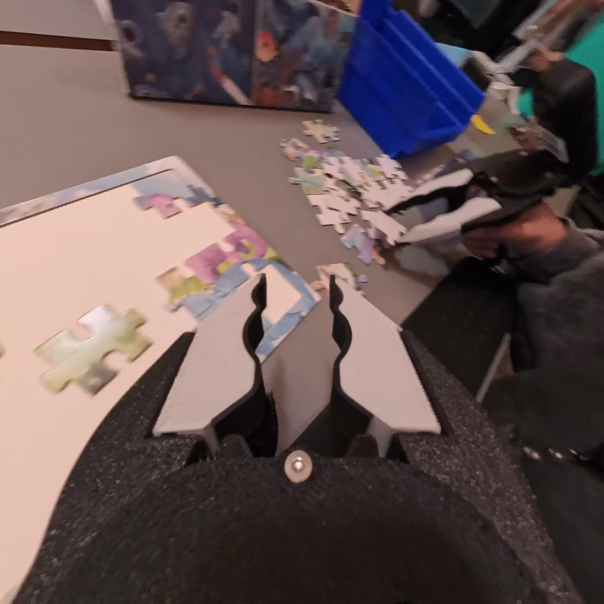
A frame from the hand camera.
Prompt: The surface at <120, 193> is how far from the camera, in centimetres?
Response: approx. 22.6 centimetres

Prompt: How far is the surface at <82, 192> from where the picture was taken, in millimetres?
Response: approx. 213 millimetres

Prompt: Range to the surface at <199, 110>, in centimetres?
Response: approx. 31.0 centimetres

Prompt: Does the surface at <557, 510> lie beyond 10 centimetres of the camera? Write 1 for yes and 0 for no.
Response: 1

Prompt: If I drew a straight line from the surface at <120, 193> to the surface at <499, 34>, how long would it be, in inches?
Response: approx. 132.7 inches

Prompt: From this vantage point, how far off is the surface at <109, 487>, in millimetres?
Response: approx. 52 millimetres

